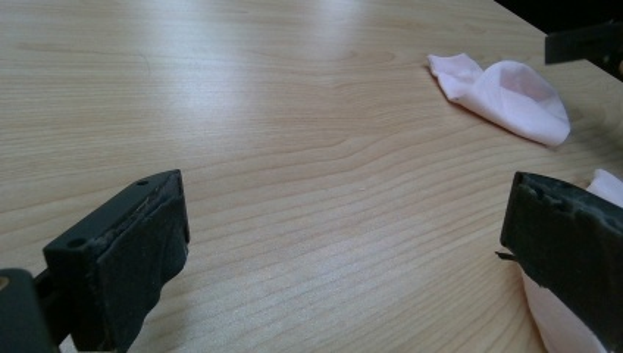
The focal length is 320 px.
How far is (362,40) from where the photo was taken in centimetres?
28.6

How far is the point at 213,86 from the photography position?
0.604 ft

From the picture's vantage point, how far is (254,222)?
13.2 centimetres

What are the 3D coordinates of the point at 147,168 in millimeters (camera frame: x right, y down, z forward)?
(-70, -4, 135)

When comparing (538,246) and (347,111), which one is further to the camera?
(347,111)

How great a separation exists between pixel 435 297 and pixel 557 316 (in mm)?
42

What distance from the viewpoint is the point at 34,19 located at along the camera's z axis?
178mm

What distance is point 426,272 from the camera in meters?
0.14

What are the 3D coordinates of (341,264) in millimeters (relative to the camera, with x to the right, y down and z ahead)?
(12, 36, 131)

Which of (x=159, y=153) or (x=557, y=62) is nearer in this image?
(x=159, y=153)

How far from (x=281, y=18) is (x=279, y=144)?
0.16 m

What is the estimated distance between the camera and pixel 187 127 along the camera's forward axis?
157 millimetres

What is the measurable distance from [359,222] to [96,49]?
0.564 feet

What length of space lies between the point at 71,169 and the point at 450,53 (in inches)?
13.19

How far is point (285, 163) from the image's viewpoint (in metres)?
0.16

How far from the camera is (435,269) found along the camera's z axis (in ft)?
0.47

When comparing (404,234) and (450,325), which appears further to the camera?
(404,234)
